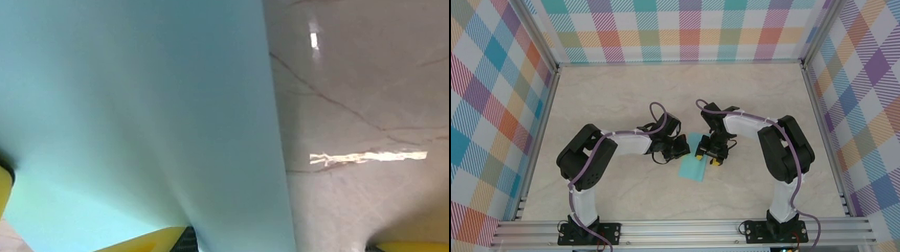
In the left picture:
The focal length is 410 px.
Prompt: Teleop check: in the wrist view, should I jog up or down to line up with the paper near 112,28, and how far? (in inches) Use a full sentence.
Response: Seen from the wrist camera, the paper near 112,28 sits off the gripper axis vertically, at 2.1 inches up.

Prompt: lateral offset of the paper near 112,28 from the end effector's fingertips. (in inches) Use a full sentence.
Response: Laterally, the paper near 112,28 lies away from the gripper tips by 1.1 inches left.

